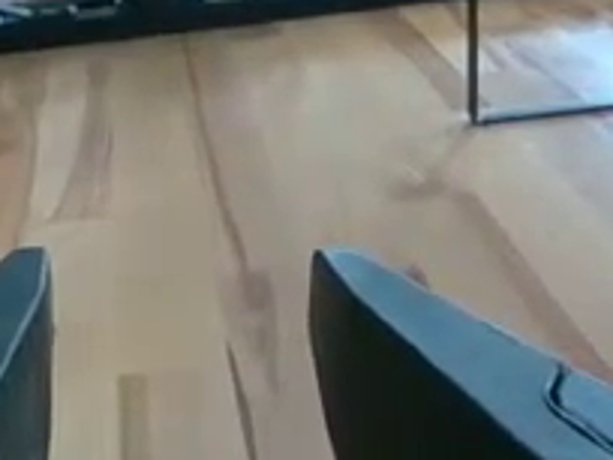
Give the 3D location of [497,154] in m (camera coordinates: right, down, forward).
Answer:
(0.095, -0.040, 0.531)

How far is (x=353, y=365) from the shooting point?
9.7cm

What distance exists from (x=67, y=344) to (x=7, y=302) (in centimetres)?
31.8

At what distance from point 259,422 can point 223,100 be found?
0.987 ft

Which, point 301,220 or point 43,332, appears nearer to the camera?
point 43,332

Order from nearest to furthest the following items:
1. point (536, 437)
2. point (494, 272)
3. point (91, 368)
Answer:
1. point (536, 437)
2. point (91, 368)
3. point (494, 272)

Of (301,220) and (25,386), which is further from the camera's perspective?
(301,220)

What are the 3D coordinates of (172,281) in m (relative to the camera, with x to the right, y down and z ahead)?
(-0.060, 0.022, 0.434)

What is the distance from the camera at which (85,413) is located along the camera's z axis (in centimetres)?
35.8

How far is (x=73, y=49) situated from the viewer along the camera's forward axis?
0.712 meters

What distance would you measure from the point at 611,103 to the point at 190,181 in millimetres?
241

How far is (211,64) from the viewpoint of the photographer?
669mm

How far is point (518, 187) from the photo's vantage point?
0.501m

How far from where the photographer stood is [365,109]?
0.589 meters

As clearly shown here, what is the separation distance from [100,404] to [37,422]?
28.1cm

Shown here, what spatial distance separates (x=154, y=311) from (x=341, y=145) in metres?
0.176

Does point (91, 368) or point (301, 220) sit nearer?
point (91, 368)

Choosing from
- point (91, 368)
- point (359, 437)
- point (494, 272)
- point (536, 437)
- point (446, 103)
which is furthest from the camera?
point (446, 103)

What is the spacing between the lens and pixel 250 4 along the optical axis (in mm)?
739

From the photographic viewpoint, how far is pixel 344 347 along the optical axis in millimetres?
99

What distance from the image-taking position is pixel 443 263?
0.442 m

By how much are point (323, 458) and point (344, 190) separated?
190 millimetres

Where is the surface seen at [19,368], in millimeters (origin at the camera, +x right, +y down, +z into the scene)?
(-23, 11, 79)
